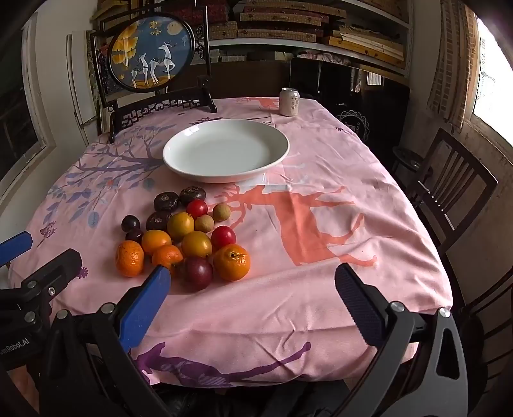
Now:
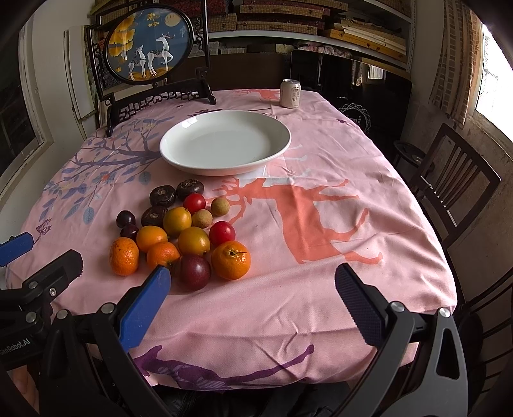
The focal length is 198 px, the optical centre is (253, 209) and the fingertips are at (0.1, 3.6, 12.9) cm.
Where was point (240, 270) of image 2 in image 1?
[241, 271]
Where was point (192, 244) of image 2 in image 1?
[195, 247]
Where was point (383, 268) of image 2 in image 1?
[378, 270]
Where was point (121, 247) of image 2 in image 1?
[128, 249]
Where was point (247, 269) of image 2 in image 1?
[247, 270]
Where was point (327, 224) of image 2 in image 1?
[324, 229]
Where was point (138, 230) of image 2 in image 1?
[143, 234]
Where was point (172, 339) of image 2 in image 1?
[176, 336]
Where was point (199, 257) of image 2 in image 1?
[202, 259]
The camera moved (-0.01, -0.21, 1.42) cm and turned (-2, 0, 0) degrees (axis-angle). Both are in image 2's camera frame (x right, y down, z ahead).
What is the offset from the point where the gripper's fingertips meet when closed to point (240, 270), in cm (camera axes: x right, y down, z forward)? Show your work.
Match in image 1: (241, 271)
Lens distortion: small
Corrected for the turn = (241, 271) rotated by (2, 0, 0) degrees = (241, 263)
Shift in y = 263 - 270 = -7 px, too small to triangulate
Depth ≈ 18.9 cm
Right of the camera ≈ -1.3 cm
Down from the camera ≈ 6.1 cm
From the fingertips = (right, down, depth) - fingertips = (-1.3, 6.1, 18.9) - (0.1, 3.6, 12.9) = (-1.4, 2.5, 6.0) cm
Between the fingers? no
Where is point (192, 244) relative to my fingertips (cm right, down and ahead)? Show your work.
Match in image 1: (195, 247)
Lens distortion: small
Corrected for the turn = (195, 247) rotated by (2, 0, 0) degrees = (195, 240)
Shift in y = 240 - 244 = -4 px, too small to triangulate
Depth ≈ 20.4 cm
Right of the camera ≈ -6.6 cm
Down from the camera ≈ 3.8 cm
From the fingertips = (right, down, depth) - fingertips = (-6.6, 3.8, 20.4) - (0.1, 3.6, 12.9) = (-6.7, 0.2, 7.5) cm
Between the fingers? no
